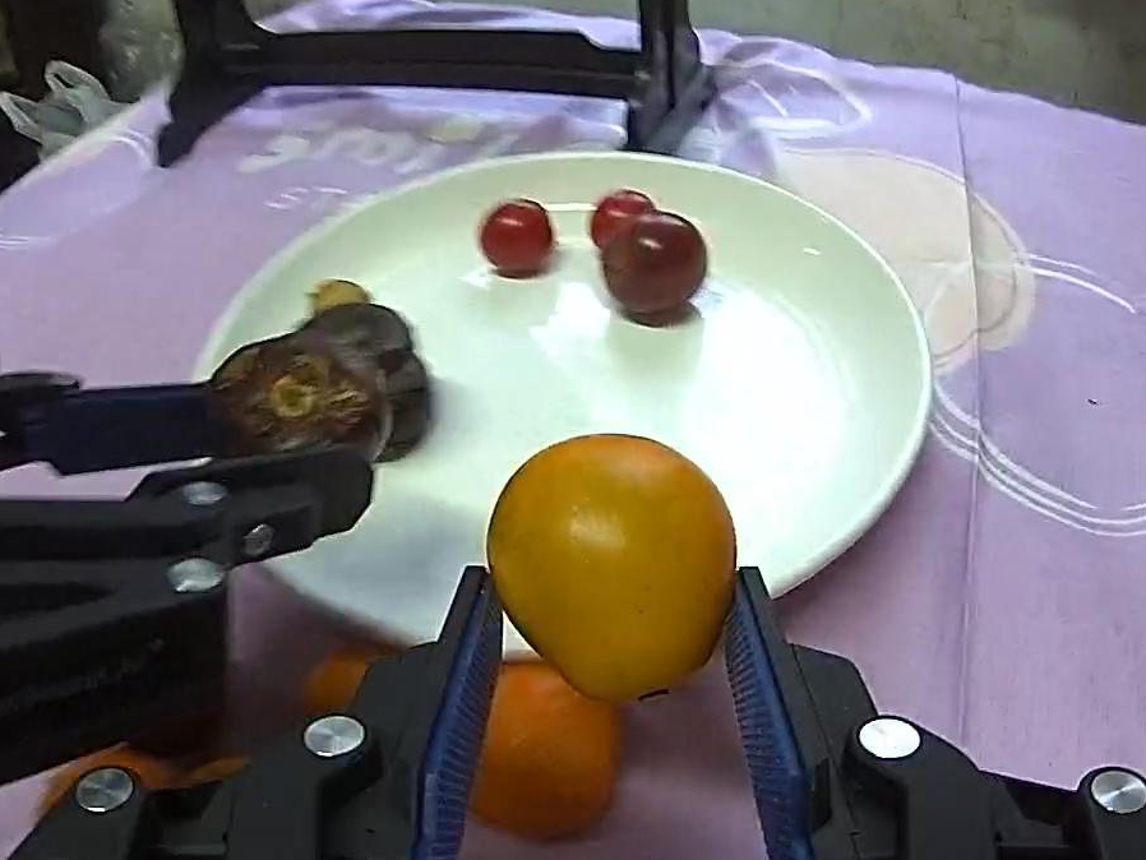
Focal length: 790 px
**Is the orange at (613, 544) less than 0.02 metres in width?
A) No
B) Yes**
A

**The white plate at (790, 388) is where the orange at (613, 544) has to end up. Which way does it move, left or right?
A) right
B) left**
A

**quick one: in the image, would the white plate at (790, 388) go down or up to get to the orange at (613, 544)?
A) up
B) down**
B

